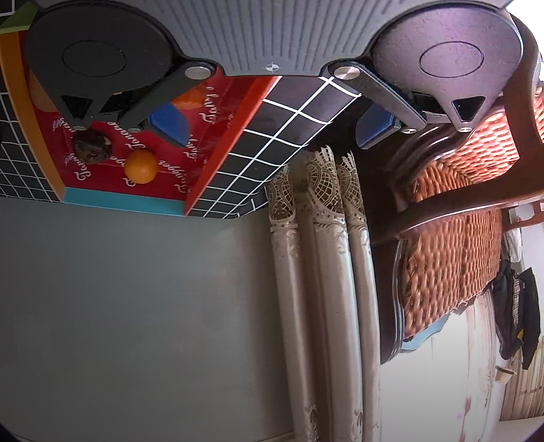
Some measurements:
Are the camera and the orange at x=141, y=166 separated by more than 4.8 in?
yep

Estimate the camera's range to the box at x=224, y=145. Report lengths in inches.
7.6

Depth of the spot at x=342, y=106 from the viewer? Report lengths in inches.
9.0

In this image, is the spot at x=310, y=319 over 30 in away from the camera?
nope

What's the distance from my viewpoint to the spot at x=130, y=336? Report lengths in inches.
15.1

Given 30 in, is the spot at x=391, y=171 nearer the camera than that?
yep

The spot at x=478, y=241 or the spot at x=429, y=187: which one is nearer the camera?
spot at x=429, y=187

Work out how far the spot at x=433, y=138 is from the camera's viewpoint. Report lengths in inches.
19.0

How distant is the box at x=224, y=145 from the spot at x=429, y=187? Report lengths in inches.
25.5

